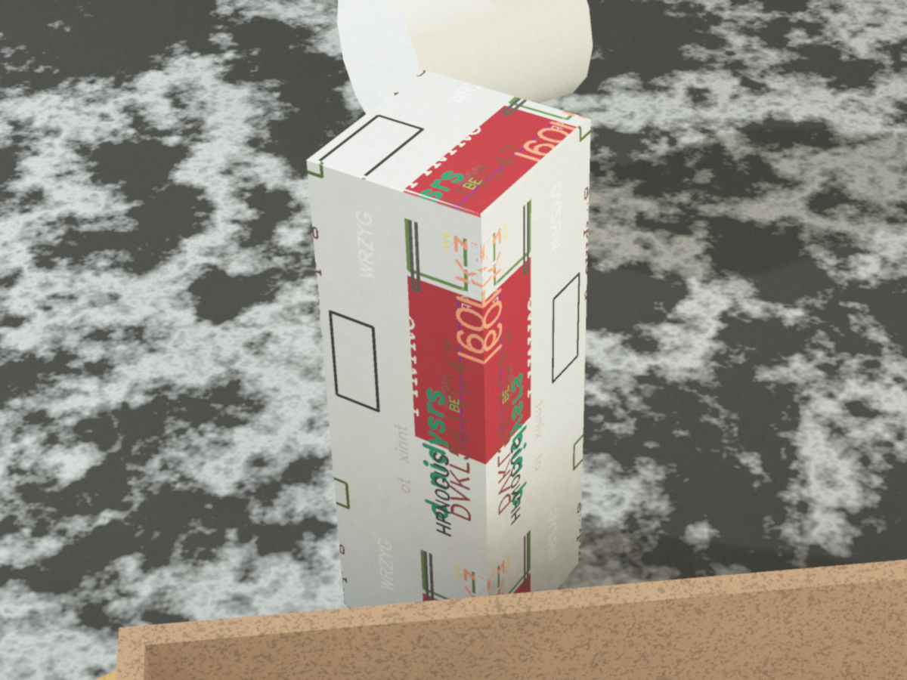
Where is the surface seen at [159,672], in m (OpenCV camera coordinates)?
(-0.089, 0.101, 0.557)

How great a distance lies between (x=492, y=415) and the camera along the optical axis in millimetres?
626

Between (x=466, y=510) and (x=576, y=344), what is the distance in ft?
0.24

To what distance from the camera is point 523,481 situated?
26.26 inches

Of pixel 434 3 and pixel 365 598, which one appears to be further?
pixel 434 3

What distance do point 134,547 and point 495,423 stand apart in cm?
20.2

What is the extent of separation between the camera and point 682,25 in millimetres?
1108

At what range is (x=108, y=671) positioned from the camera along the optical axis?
70.3 cm

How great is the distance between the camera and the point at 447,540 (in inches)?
26.31

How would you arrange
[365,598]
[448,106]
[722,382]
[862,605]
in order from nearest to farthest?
1. [862,605]
2. [448,106]
3. [365,598]
4. [722,382]

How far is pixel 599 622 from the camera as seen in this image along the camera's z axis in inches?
22.14

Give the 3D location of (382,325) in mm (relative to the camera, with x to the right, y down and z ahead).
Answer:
(-24, -5, 625)

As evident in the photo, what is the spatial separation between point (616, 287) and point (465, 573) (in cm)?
25.9

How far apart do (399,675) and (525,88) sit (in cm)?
38.4

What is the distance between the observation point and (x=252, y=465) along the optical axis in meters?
0.80

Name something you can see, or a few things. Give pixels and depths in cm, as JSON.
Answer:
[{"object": "box", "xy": [454, 341], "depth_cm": 60.9}]

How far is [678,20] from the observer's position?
1114 millimetres

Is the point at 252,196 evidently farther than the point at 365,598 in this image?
Yes
